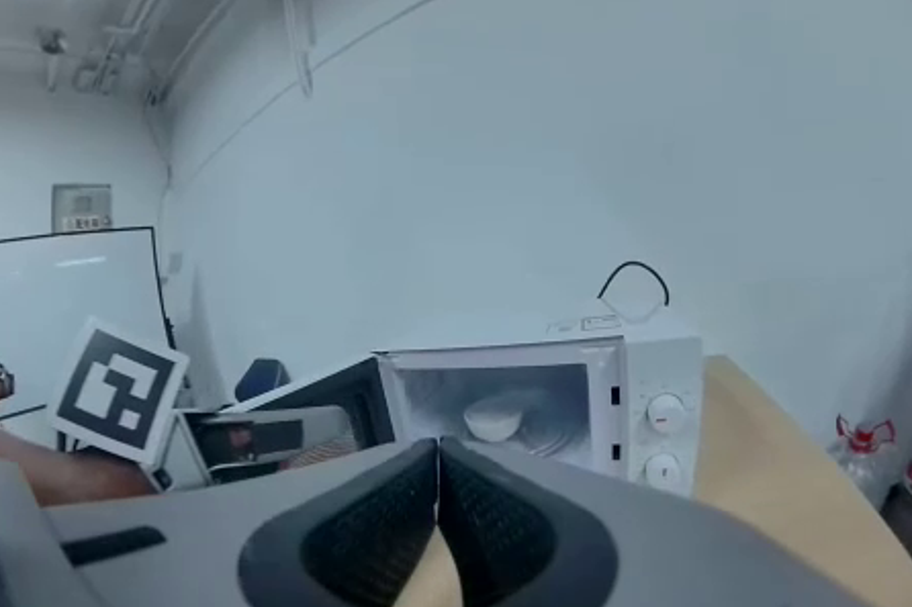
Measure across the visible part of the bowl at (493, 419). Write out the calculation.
True size ≈ 9.1 cm
Edges: (465, 422), (522, 416)
Size in pixels = √((522 - 465)² + (422 - 416)²) = 57 px
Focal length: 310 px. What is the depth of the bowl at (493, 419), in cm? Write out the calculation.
Depth = focal length × true size / size in pixels = 310 × 9.1 / 57 = 49.5 cm
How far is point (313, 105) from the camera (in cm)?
113.0
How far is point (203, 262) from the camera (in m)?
1.63
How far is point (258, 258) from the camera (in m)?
1.37
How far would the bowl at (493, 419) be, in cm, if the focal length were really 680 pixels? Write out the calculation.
Depth = focal length × true size / size in pixels = 680 × 9.1 / 57 = 108.6 cm
